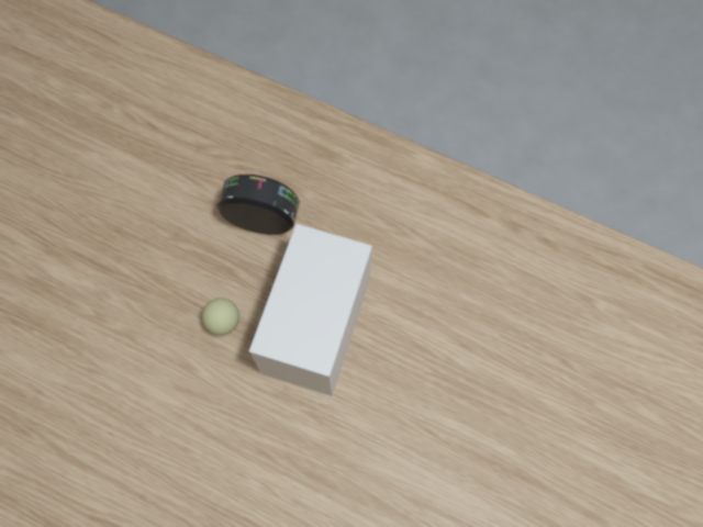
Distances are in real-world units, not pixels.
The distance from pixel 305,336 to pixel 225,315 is 115mm.
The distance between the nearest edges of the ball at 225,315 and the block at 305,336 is 39mm.
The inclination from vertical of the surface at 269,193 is 67 degrees.
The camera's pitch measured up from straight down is 20 degrees.
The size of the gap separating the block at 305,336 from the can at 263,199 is 26mm.
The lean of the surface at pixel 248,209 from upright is 1 degree.
